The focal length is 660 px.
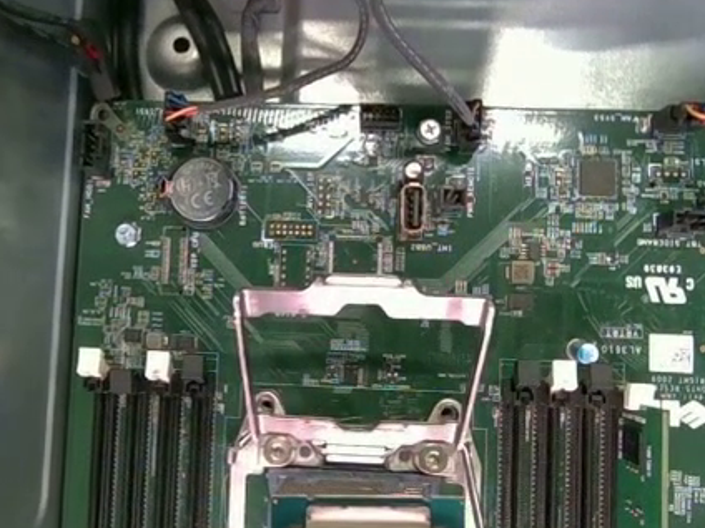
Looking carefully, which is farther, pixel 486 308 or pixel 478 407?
pixel 478 407

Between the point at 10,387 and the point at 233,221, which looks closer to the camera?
the point at 10,387

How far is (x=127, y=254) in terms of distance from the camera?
0.677 feet

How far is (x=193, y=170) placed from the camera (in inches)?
8.01

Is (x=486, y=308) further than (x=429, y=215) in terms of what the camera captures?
No

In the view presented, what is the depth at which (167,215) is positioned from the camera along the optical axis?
207 mm

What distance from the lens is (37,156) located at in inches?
7.19

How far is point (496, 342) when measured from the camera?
20.3 centimetres

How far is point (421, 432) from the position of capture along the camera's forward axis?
7.65 inches

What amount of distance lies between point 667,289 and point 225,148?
14.4cm

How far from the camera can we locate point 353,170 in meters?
0.21

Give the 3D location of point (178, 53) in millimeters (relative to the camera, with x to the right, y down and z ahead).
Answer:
(-61, -74, 228)

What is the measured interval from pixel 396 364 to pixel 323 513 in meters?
0.07

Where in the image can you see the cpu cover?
(363, 308)

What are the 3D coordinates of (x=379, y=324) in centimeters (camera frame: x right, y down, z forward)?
(0.8, 1.9, 20.4)

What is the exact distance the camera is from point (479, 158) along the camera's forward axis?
0.687 ft

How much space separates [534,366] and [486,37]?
0.371ft

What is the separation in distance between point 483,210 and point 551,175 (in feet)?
0.08
